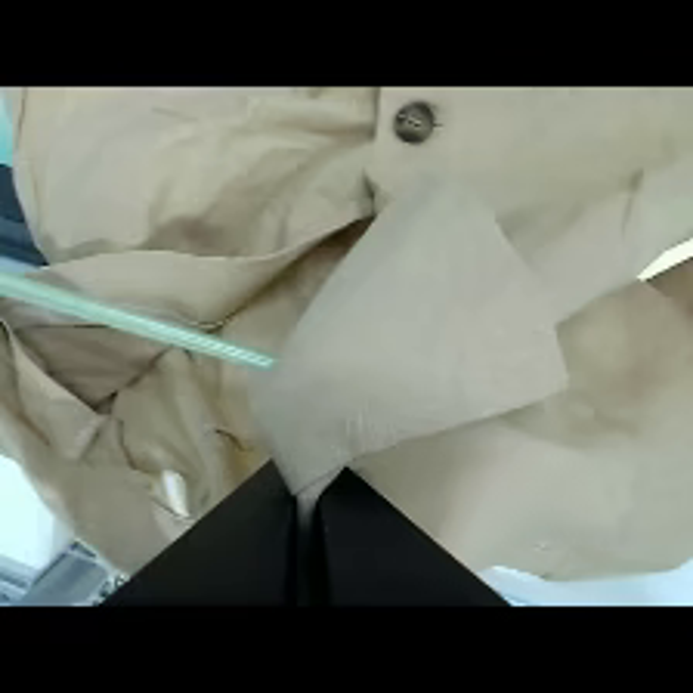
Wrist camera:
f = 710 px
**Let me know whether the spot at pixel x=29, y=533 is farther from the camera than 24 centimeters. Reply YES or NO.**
YES

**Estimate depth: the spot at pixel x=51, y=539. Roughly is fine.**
around 22 inches

